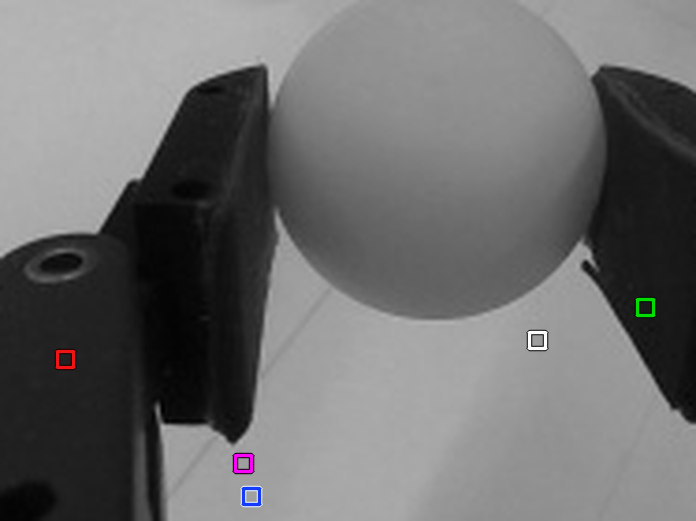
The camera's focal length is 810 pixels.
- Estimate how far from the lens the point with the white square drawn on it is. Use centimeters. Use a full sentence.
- The depth at the point with the white square drawn on it is 22.8 centimetres.
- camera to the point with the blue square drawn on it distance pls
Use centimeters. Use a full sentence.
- Measured from the camera, the point with the blue square drawn on it is 20.5 centimetres away.
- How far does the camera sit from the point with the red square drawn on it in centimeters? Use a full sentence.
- From the viewpoint of this photo, the point with the red square drawn on it is 6.6 centimetres away.
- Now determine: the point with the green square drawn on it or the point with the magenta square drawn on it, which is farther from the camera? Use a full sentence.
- From the camera's viewpoint, the farther of the point with the green square drawn on it and the point with the magenta square drawn on it is the point with the magenta square drawn on it.
